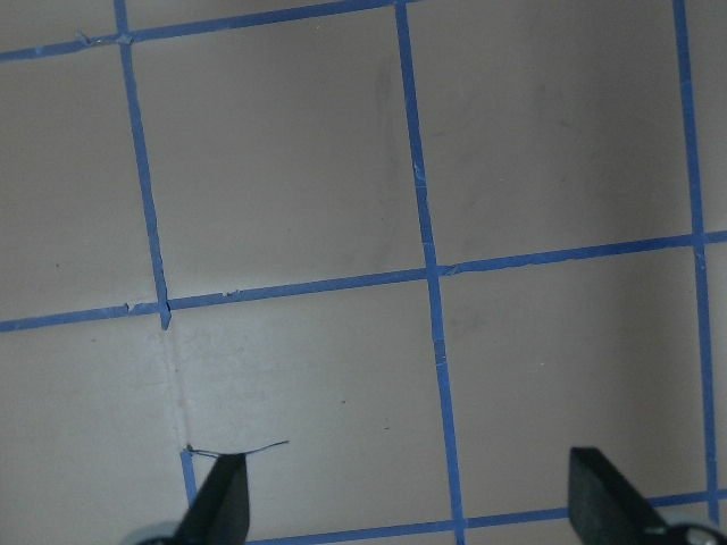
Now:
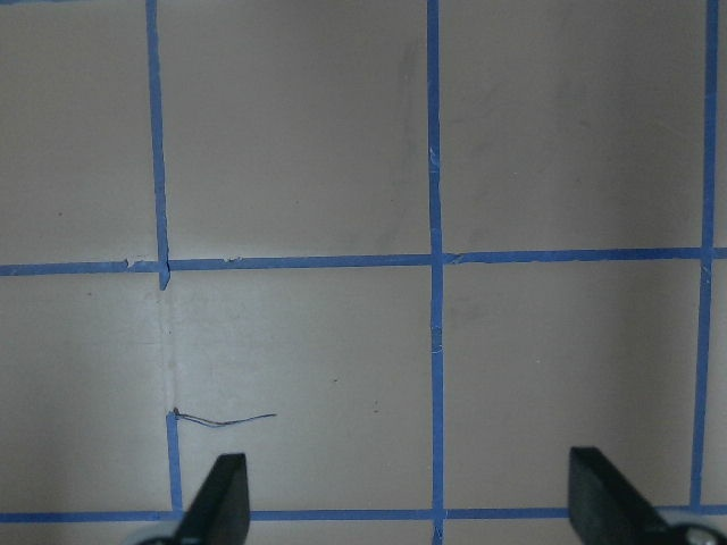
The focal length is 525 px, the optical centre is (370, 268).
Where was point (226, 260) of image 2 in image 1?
[225, 294]
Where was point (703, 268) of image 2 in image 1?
[696, 255]
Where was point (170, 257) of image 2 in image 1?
[170, 296]
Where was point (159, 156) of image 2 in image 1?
[148, 198]
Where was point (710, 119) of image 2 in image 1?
[688, 108]
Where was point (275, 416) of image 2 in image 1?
[287, 442]
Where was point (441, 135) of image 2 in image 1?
[423, 150]
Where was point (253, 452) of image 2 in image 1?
[270, 481]
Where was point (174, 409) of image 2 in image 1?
[187, 445]
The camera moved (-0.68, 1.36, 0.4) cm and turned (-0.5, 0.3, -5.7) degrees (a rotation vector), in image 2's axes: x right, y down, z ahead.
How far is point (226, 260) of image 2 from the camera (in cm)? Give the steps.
In image 1: (225, 294)
Lens distortion: small
Corrected for the turn = (225, 294) rotated by (0.5, -0.3, 5.7) degrees = (220, 275)
Disparity in y = 275 − 260 = 15 px
Pixels from centre = 275 − 268 = 7 px
Depth = (focal length × move down − pixels from centre × move ahead) ÷ disparity = (525 × 1.36 − 7 × 0.4) ÷ 15 = (714 − 2.8) ÷ 15 = 711.2 ÷ 15 = 47.4 cm
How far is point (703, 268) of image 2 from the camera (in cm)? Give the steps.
In image 1: (696, 255)
Lens distortion: small
Corrected for the turn = (696, 255) rotated by (0.5, -0.3, 5.7) degrees = (692, 283)
Disparity in y = 283 − 268 = 15 px
Pixels from centre = 283 − 268 = 15 px
Depth = (focal length × move down − pixels from centre × move ahead) ÷ disparity = (525 × 1.36 − 15 × 0.4) ÷ 15 = (714 − 6) ÷ 15 = 708 ÷ 15 = 47.2 cm
